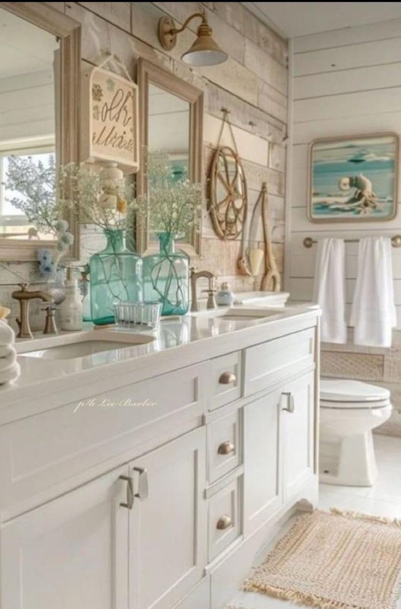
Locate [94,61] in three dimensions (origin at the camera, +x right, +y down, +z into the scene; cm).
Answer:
(-36, -82, 196)

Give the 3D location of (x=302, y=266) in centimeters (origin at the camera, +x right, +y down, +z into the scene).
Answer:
(64, -24, 363)

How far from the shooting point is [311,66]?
3.53 meters

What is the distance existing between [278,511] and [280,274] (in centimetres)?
177

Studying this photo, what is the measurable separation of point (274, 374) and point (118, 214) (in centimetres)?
78

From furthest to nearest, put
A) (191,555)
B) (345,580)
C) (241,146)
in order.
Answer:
(241,146) > (345,580) > (191,555)

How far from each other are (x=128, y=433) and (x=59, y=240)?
739mm

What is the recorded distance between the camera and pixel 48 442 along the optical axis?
3.44ft

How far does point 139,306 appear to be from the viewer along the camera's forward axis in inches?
67.2

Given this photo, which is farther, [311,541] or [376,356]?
[376,356]

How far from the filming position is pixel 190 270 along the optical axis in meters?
2.40

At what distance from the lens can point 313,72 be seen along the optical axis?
353 cm

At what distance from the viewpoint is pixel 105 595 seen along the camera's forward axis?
122 cm

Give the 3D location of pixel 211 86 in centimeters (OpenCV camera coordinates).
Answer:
(5, -101, 270)

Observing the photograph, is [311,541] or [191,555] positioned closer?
[191,555]

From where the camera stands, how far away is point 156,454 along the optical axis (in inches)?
53.9

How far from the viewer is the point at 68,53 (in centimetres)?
182

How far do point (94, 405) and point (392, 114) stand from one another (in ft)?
9.41

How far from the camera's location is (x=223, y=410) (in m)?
1.70

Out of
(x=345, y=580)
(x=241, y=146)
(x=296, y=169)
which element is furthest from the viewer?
(x=296, y=169)

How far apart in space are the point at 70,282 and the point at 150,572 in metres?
0.85

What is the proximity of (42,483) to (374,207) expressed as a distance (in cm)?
284

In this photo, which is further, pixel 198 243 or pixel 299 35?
pixel 299 35
